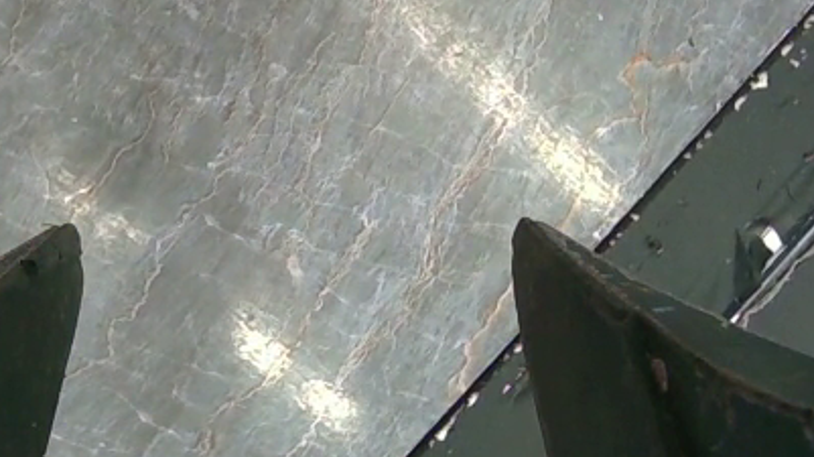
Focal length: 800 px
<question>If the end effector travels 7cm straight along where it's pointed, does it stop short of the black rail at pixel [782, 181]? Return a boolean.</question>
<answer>true</answer>
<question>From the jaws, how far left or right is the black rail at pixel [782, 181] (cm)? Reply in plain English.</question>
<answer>About 19.5cm to the right, I think.</answer>
